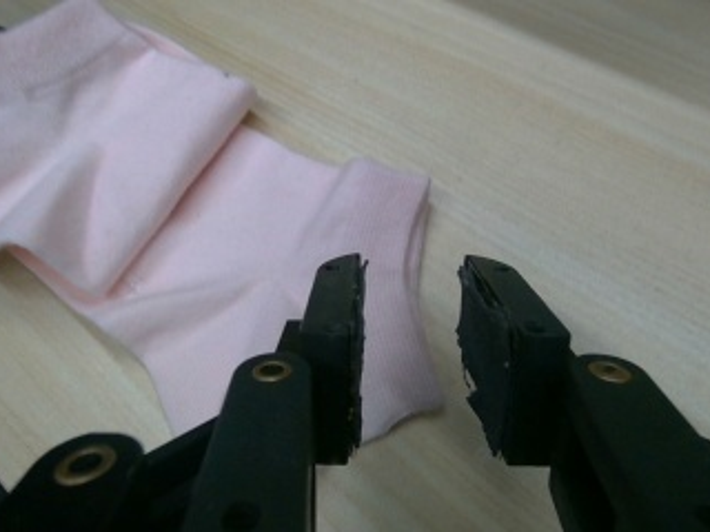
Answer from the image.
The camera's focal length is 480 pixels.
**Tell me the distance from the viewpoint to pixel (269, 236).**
About 14.9 centimetres

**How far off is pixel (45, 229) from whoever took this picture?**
About 14.1 centimetres

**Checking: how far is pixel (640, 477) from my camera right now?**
About 4.9 centimetres

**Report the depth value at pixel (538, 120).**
About 15.1 centimetres

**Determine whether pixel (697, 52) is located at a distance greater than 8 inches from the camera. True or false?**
False

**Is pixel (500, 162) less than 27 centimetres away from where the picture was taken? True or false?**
True

